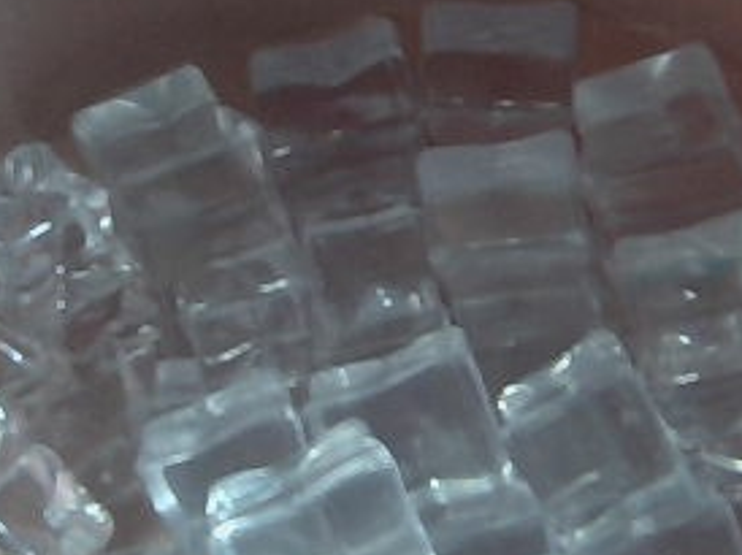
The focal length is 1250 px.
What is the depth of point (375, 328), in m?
0.181
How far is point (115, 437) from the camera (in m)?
0.183
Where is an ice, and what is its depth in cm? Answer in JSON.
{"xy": [499, 60], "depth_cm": 18.3}
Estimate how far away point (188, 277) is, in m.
0.180
